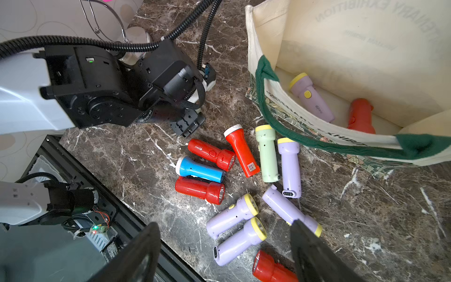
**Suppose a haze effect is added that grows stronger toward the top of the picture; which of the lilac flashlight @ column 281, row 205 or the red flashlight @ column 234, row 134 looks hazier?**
the red flashlight

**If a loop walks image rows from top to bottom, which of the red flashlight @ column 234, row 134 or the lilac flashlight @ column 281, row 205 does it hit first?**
the red flashlight

